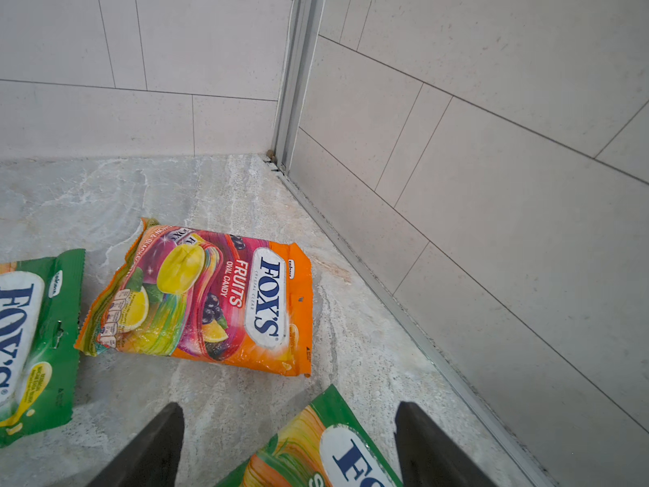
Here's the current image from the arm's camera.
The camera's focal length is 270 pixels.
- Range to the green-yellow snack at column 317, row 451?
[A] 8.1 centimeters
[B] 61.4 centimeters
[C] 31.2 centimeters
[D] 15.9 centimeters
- D
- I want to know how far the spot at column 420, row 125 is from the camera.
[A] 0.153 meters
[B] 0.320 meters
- B
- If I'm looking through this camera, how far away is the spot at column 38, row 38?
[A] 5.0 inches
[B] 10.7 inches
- B
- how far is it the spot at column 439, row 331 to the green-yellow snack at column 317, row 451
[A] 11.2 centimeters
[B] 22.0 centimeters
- B
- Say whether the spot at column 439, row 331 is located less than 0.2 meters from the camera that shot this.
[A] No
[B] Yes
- A
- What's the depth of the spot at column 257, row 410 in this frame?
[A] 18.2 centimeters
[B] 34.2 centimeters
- A
